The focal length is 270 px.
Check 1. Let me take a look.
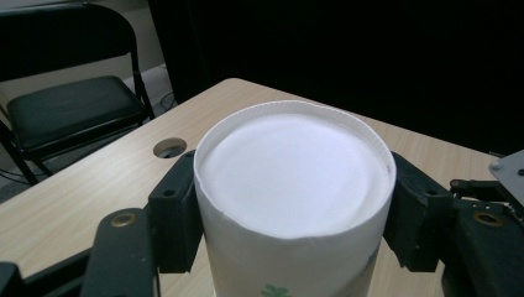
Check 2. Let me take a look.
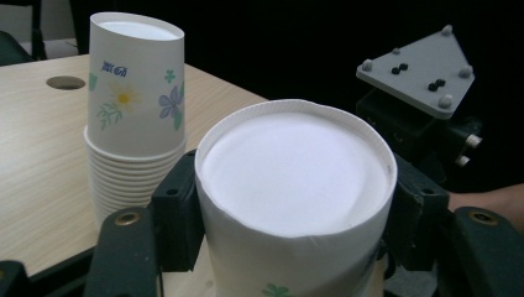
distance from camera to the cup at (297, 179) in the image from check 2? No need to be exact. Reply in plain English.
Roughly 3 in from the viewpoint.
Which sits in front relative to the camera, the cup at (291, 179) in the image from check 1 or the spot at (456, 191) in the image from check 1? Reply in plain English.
That would be the cup at (291, 179) in the image from check 1.
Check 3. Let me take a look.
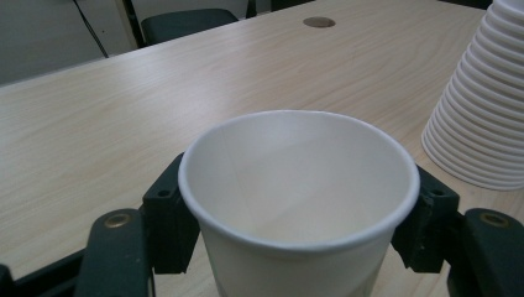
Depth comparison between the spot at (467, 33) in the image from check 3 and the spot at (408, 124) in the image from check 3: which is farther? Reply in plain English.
I'd go with the spot at (467, 33) in the image from check 3.
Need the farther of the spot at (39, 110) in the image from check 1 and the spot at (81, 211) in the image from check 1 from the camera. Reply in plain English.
The spot at (39, 110) in the image from check 1 is farther.
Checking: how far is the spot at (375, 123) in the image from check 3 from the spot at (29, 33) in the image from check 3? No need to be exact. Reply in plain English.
Looks like 53 in.
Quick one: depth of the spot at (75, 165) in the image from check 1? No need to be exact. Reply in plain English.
Around 15 in.
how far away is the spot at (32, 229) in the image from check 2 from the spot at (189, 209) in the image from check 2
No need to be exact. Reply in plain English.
That's roughly 9 in.
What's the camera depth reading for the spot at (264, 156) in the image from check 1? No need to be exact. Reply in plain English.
Somewhere near 3 in.
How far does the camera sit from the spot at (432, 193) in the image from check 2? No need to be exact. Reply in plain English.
Maybe 3 in.
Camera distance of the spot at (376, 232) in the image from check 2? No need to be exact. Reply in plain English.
Estimated at 3 in.
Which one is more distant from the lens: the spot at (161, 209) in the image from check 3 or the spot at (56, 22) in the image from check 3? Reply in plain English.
That would be the spot at (56, 22) in the image from check 3.
